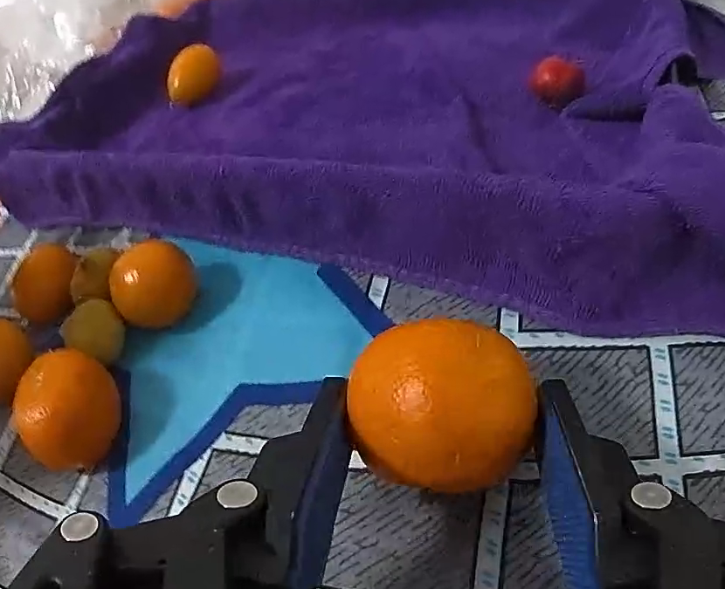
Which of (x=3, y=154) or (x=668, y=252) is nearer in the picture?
(x=668, y=252)

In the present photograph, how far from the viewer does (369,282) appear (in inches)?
6.91

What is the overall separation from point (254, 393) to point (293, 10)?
27.9cm

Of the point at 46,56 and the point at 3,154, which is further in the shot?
the point at 46,56

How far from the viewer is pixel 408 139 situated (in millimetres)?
216

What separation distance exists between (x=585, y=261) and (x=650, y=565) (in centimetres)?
8.8

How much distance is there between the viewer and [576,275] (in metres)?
0.14

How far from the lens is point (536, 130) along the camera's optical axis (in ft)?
0.65

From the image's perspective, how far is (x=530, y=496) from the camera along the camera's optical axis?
117mm

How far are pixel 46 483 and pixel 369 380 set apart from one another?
130 millimetres

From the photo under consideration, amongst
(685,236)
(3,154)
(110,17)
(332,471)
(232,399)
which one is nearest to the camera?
(332,471)

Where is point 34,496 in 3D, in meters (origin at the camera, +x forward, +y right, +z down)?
(0.151, -0.114, 0.069)

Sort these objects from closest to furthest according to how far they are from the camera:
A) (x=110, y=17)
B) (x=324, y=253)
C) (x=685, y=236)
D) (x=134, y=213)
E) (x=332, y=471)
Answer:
(x=332, y=471), (x=685, y=236), (x=324, y=253), (x=134, y=213), (x=110, y=17)

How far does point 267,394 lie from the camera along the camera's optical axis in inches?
6.25

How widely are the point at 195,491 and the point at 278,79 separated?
231 millimetres

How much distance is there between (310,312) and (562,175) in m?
0.10

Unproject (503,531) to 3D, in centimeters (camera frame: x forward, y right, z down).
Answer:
(11.3, 3.1, 5.5)

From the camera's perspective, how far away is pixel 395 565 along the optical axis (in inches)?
4.52

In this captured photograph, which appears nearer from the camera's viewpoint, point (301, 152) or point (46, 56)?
point (301, 152)

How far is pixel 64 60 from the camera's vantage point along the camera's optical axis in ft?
1.22

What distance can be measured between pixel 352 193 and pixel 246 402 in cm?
7.0

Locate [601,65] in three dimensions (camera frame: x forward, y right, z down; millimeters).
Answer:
(219, 110, -108)

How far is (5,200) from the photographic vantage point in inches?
10.24
